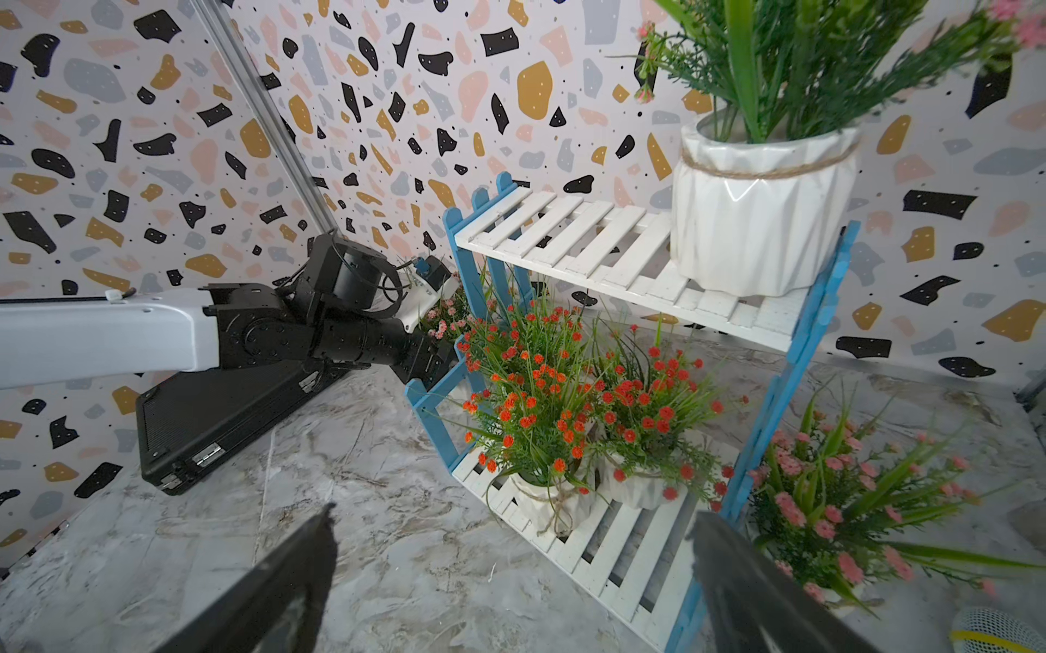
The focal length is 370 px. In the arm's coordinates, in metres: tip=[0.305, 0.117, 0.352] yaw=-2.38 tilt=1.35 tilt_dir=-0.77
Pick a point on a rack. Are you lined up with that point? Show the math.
Rack: at (565, 238)
Spot straight below the gripper: below the image
Gap right in the image ≈ 0.030 m
Gap up in the image ≈ 0.240 m
Image right, in the arm's axes = (cos(yaw), sin(yaw)) = (cos(-2.38), sin(-2.38)) = (-0.724, -0.690)
Image up, in the arm's axes = (-sin(yaw), cos(yaw)) = (0.690, -0.724)
Move = gap right · image right + gap up · image up = 0.030 · (-0.724, -0.690) + 0.240 · (0.690, -0.724) = (0.144, -0.194) m
New position = tip + move = (0.305, 0.117) + (0.144, -0.194) = (0.449, -0.077) m
Length of the move = √(0.144² + (-0.194)²) = 0.242 m
Lined up (within 0.02 m)? 0.242 ≥ 0.02, so no
